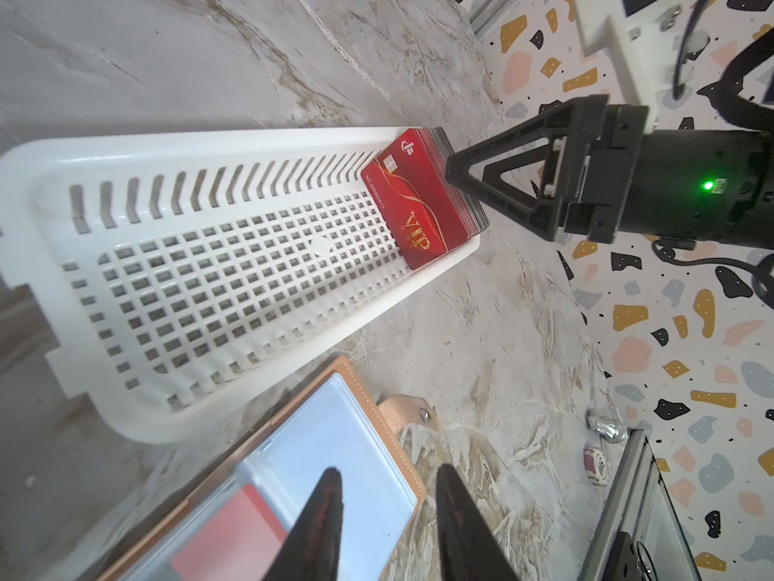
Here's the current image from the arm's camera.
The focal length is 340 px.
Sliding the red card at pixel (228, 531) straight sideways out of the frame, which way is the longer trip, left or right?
right
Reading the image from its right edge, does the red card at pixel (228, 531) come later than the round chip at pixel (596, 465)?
yes
